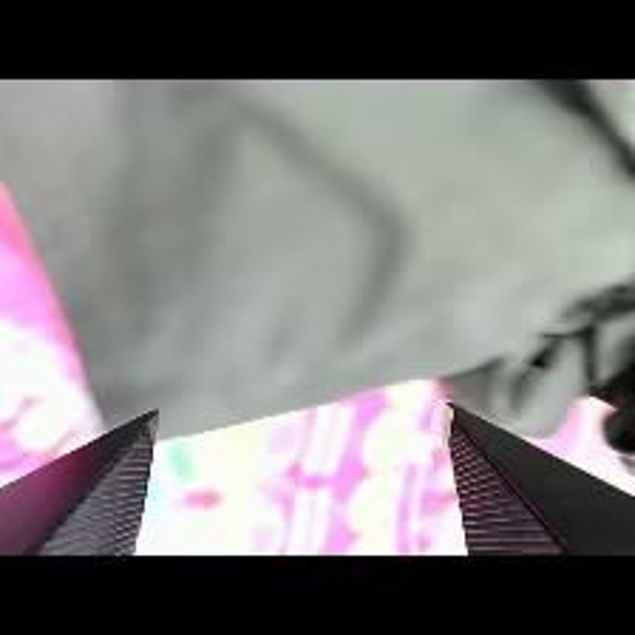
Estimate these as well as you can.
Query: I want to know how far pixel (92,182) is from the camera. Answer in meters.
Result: 0.233
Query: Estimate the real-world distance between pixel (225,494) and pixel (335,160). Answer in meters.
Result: 0.161
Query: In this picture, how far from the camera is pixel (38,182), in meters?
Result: 0.224
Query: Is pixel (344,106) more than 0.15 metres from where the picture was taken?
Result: Yes.
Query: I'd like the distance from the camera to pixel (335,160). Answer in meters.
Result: 0.295
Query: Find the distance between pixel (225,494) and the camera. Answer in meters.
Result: 0.320
